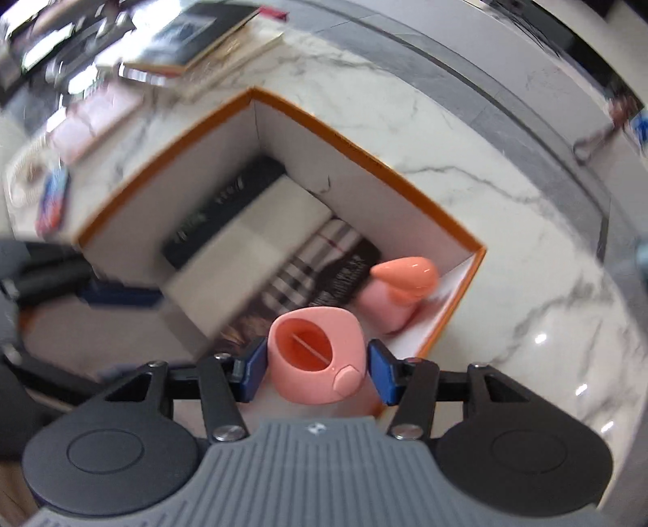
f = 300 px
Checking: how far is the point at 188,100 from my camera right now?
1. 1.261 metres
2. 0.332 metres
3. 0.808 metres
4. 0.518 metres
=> 2.
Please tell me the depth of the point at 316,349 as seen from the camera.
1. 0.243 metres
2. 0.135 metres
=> 2.
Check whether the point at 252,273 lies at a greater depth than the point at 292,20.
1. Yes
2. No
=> 2.
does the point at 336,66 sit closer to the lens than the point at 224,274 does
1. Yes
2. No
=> 2.
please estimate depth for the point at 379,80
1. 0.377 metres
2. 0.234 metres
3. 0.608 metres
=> 1.
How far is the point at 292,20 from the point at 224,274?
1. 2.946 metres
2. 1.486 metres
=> 2.
